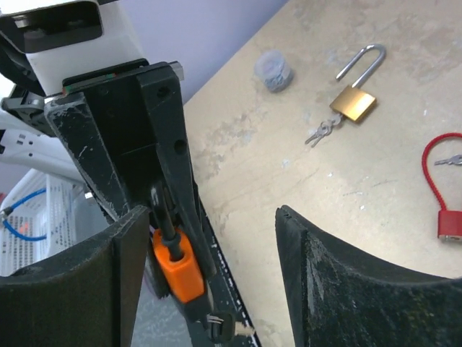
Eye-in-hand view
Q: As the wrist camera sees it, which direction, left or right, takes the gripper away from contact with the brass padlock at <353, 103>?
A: Left
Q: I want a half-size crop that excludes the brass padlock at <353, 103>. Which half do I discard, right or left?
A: Right
